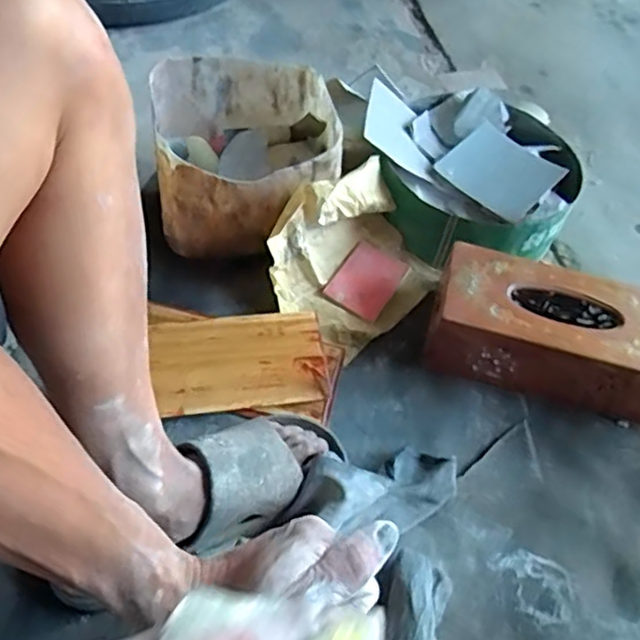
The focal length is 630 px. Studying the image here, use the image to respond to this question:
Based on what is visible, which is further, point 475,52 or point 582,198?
point 475,52

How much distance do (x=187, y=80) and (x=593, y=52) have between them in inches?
32.44

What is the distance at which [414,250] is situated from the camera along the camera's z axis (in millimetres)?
815

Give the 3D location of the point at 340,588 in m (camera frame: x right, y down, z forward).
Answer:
(0.011, 0.136, 0.333)

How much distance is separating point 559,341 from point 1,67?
1.815 ft

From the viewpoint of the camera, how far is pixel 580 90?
42.50 inches

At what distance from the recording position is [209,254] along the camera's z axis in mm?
770

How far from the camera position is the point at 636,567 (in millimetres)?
621

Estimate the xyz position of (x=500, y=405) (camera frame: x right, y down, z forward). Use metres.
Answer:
(0.202, 0.094, 0.710)

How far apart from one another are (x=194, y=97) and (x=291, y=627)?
669mm

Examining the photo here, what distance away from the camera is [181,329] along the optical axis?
0.718 metres

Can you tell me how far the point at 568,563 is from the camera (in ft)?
2.032

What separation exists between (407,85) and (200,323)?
58.6 centimetres

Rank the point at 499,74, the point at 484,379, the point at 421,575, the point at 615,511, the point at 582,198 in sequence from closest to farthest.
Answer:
the point at 421,575, the point at 615,511, the point at 484,379, the point at 582,198, the point at 499,74

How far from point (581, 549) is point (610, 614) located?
58 millimetres

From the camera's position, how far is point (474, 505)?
2.129 ft

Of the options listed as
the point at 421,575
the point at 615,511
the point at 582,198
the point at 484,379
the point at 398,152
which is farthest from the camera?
the point at 582,198

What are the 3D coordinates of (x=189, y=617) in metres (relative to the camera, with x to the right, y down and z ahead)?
(-0.057, 0.130, 0.289)

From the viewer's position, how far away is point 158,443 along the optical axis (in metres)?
0.536

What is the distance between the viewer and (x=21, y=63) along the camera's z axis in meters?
0.332

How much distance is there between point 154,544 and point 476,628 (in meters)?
0.371

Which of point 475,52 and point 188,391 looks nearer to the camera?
point 188,391
